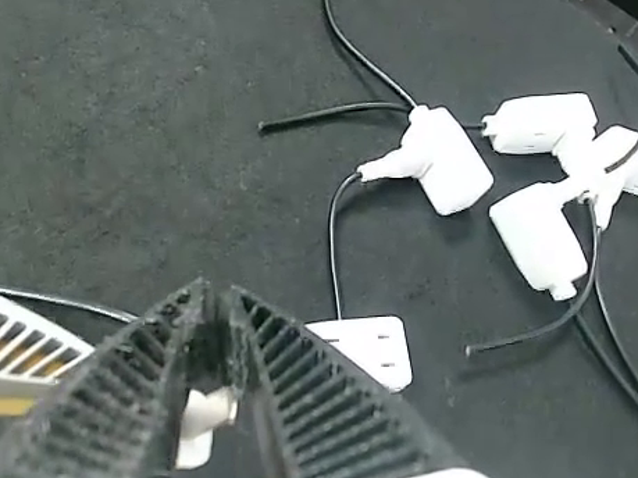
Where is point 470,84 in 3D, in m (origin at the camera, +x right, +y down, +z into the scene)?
(0.090, -0.092, 0.381)

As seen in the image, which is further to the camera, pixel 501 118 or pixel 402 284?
pixel 501 118

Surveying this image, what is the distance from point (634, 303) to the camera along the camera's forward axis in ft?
1.130

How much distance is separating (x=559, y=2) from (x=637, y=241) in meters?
0.175

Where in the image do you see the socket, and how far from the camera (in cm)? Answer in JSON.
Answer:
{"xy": [369, 350], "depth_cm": 27.0}

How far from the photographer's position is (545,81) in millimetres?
398

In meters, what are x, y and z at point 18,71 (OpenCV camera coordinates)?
(-0.152, -0.085, 0.309)

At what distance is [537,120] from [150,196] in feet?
0.684

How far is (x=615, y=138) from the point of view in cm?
35.1

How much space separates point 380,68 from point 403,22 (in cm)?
4.2

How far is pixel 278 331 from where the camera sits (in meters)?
0.113

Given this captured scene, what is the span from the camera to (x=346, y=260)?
0.312 metres

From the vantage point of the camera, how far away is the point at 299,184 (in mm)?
323

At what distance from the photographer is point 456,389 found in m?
0.300

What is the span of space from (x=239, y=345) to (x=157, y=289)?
18.2 centimetres

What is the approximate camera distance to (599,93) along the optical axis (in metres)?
0.404

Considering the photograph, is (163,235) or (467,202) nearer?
(163,235)

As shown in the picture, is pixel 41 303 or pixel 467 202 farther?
pixel 467 202
